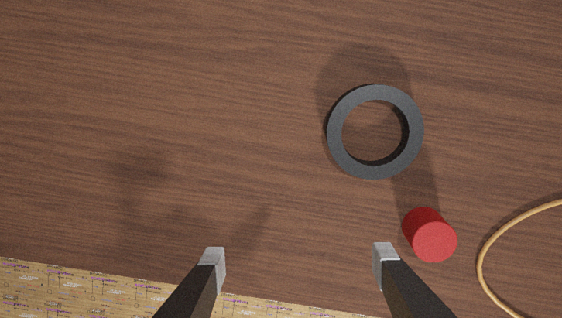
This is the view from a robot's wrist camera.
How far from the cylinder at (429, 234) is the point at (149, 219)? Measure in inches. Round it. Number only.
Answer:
13
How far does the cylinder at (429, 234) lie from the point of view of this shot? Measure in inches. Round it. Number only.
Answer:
17
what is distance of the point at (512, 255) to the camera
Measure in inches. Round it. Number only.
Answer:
19
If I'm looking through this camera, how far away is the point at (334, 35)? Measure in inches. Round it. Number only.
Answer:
17
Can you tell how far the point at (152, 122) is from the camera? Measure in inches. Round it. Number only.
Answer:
18
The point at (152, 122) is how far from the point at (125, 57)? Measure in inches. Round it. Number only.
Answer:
3
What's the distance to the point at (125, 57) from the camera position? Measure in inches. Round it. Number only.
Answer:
18
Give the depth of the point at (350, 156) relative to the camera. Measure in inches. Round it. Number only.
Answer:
17
